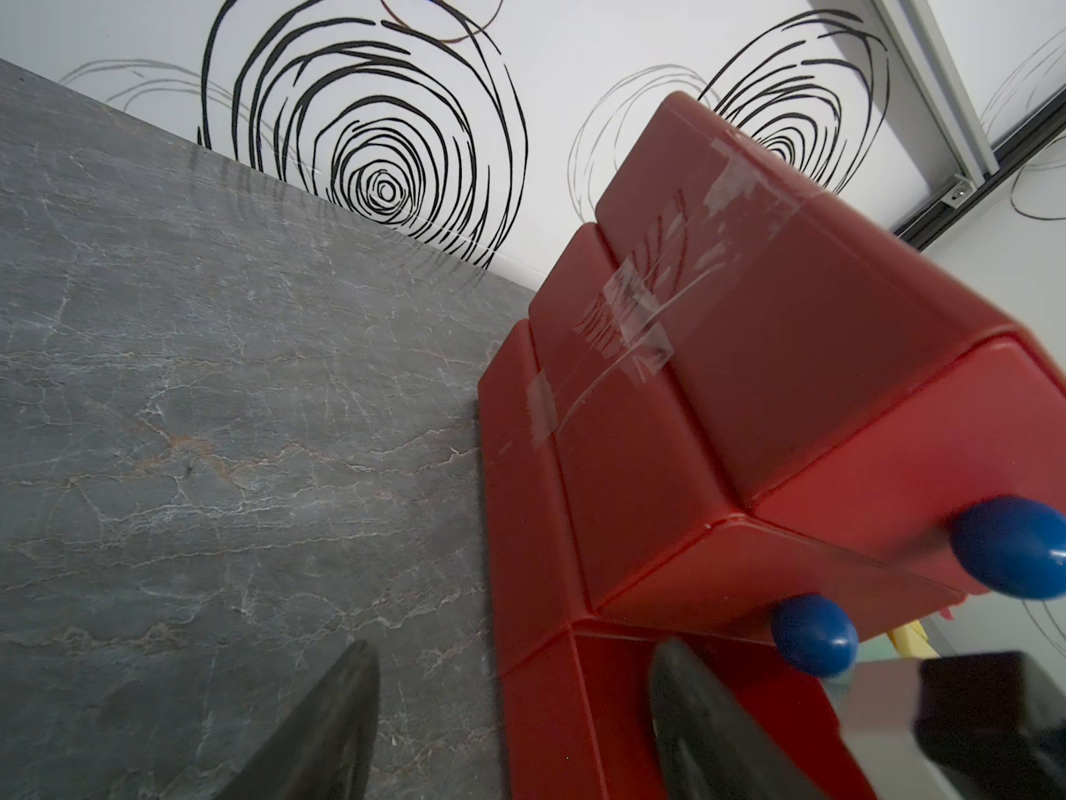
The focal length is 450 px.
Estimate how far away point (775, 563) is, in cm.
16.0
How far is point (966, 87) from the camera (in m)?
0.573
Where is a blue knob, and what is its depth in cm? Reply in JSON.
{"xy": [1021, 548], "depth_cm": 13.3}
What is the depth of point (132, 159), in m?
0.316
